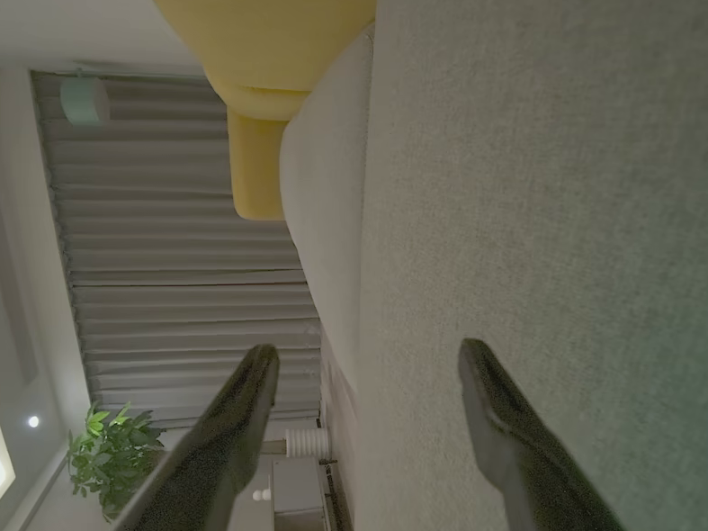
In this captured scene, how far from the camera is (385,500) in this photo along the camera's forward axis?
1.001 ft

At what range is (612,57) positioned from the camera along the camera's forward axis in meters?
0.118

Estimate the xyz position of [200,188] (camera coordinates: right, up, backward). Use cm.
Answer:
(-122.2, 60.1, -364.6)

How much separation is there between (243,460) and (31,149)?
405.7cm

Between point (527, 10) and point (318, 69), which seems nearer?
point (527, 10)

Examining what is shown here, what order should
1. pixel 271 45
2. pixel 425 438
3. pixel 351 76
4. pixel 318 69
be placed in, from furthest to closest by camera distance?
pixel 318 69 → pixel 271 45 → pixel 351 76 → pixel 425 438

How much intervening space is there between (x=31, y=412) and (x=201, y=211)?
2.063 meters

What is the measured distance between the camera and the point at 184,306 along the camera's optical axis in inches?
150.31

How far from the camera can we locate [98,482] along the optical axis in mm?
3015

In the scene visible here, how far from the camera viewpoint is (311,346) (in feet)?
13.361

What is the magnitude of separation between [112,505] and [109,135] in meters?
2.711

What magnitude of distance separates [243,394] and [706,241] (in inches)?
4.05

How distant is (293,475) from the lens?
2.953m

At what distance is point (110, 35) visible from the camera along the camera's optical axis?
2238 mm

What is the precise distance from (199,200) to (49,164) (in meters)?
1.094

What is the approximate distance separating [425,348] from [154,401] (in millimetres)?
4335

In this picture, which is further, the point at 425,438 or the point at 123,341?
the point at 123,341

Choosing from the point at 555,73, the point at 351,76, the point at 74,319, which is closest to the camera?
the point at 555,73

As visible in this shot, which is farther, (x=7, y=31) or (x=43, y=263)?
(x=43, y=263)

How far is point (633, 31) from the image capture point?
0.112 metres

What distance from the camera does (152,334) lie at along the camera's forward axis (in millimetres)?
3823

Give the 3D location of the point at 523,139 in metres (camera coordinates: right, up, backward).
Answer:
(0.057, 0.042, -0.153)

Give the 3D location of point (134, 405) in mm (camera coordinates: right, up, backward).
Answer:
(-2003, -1273, -3933)
